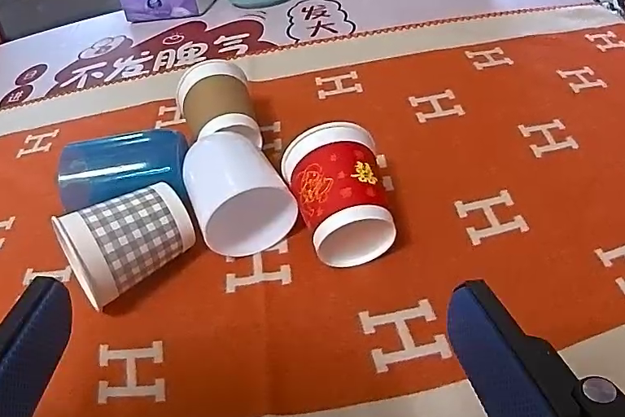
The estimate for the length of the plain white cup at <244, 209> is 9.6 centimetres.
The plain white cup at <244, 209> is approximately 6.3 centimetres in width.
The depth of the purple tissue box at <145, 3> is 77.1 centimetres.
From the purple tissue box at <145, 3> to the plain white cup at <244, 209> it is 54.5 centimetres.
